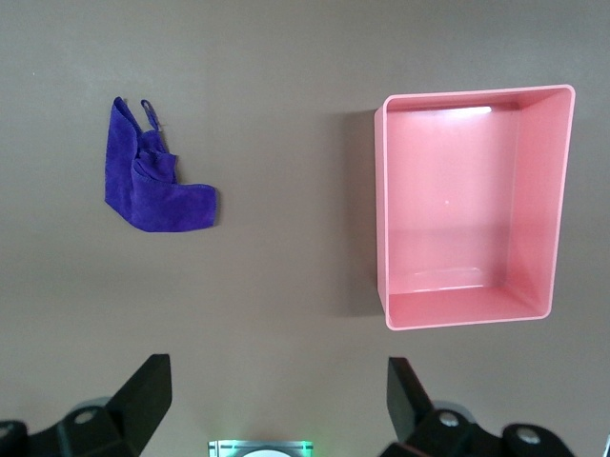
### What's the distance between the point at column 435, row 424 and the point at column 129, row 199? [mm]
It's about 556 millimetres.

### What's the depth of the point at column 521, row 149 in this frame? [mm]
It's about 560 millimetres away.

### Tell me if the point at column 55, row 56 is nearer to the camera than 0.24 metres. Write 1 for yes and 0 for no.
0

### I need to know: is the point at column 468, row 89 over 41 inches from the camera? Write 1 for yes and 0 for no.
0

